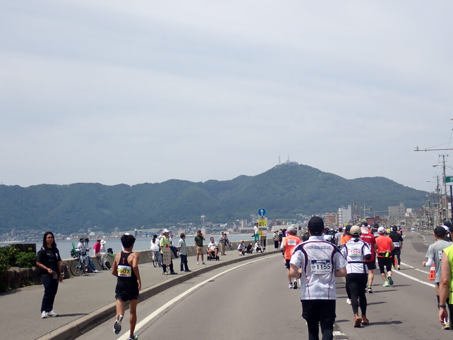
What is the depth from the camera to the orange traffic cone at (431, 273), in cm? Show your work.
Edge pixels: (434, 263), (431, 280)
Physical size parallel to the image plane ~ 30.7 cm
Size in the image = sqrt((434 - 431)**2 + (280 - 263)**2) = 17 px
Focal length ~ 500 px
Distance = focal length * physical size / size in the image = 500 * 30.7 / 17 = 902.9 cm
